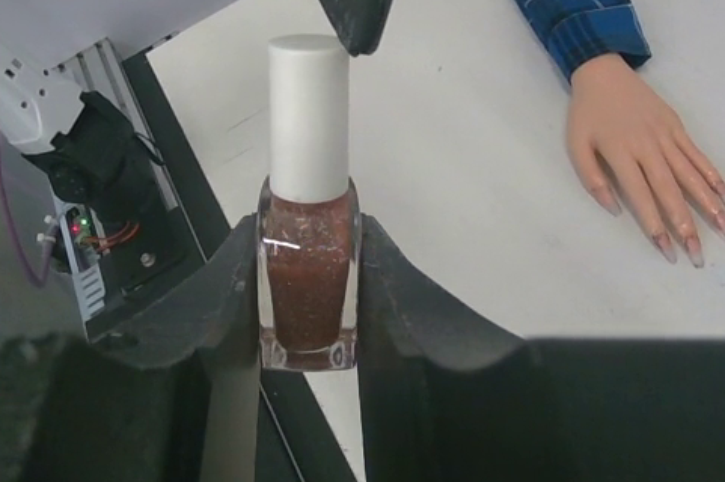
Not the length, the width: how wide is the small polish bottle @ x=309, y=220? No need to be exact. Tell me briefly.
Around 0.02 m, I'd say.

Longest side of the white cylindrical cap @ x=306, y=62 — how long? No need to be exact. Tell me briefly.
Approximately 0.03 m.

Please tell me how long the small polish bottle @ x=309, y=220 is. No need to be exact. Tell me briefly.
Somewhere around 0.07 m.

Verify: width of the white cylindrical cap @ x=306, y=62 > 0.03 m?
no

